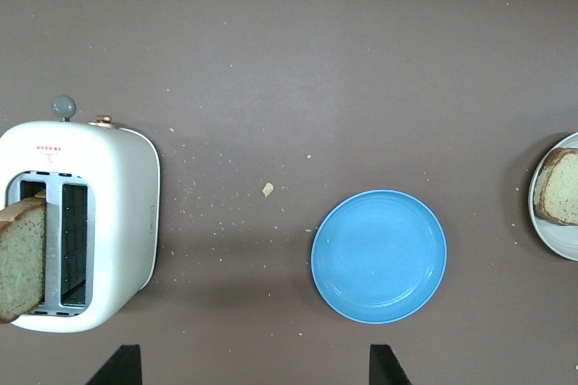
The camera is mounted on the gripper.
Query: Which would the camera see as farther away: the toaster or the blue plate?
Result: blue plate
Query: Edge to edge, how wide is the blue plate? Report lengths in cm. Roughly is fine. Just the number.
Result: 20
